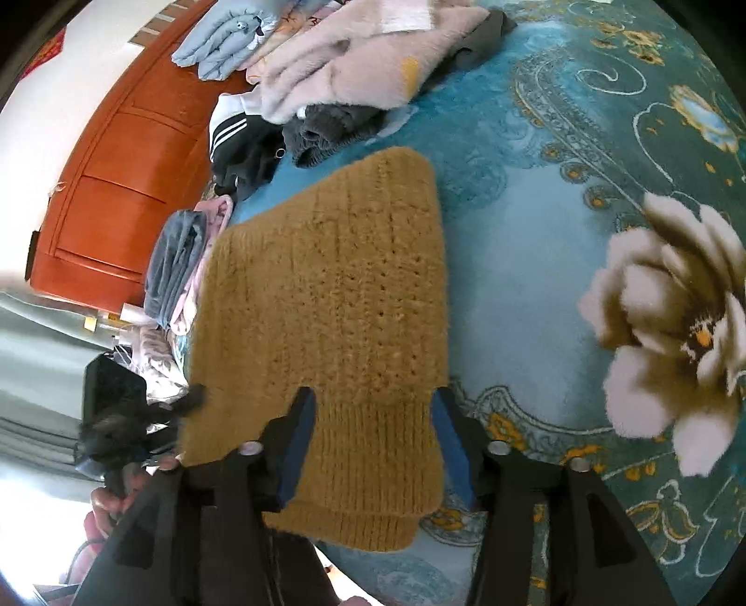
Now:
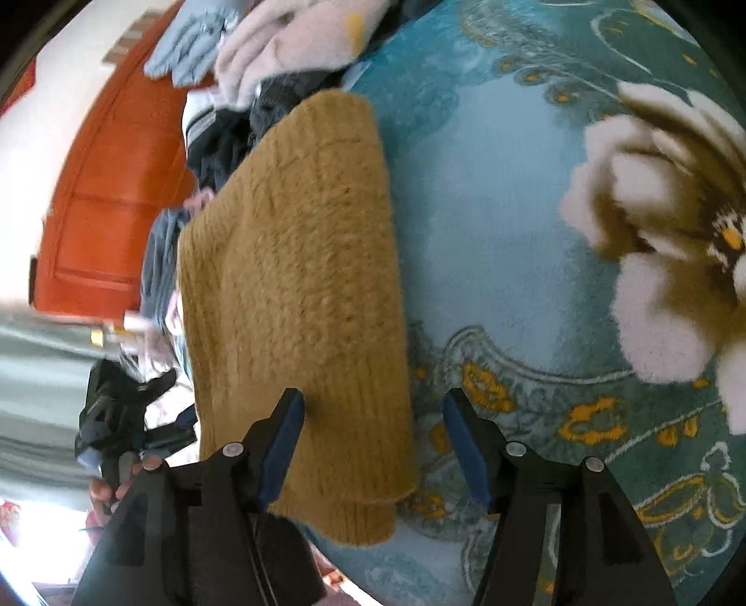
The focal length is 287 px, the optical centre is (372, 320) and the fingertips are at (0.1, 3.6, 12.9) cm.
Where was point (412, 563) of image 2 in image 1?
[427, 567]
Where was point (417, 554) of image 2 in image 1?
[433, 559]
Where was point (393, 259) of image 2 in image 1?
[445, 324]
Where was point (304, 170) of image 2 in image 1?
[376, 225]
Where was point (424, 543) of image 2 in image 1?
[441, 549]
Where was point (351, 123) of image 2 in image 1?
[422, 190]
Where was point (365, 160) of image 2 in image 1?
[432, 231]
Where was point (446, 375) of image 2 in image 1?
[476, 420]
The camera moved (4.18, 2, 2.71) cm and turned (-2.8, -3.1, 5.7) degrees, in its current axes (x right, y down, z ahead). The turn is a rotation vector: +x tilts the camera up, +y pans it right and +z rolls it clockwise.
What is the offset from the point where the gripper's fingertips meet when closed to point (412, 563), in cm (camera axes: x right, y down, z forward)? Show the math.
In image 1: (427, 567)
Lens distortion: too large to triangulate
Depth by eye ~ 12.6 cm
Right of the camera ~ 2.4 cm
Down from the camera ~ 14.7 cm
Offset = (right, down, depth) - fingertips = (2.4, 14.7, 12.6) - (0.1, 3.6, 12.9) = (2.3, 11.1, -0.3) cm
Is that point where the fingertips would close? no
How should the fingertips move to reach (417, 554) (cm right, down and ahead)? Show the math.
In image 1: (433, 559)
Lens distortion: too large to triangulate
Depth by eye ~ 12.5 cm
Right of the camera ~ 2.7 cm
Down from the camera ~ 13.7 cm
Offset = (right, down, depth) - fingertips = (2.7, 13.7, 12.5) - (0.1, 3.6, 12.9) = (2.6, 10.1, -0.4) cm
Is that point where the fingertips would close? no
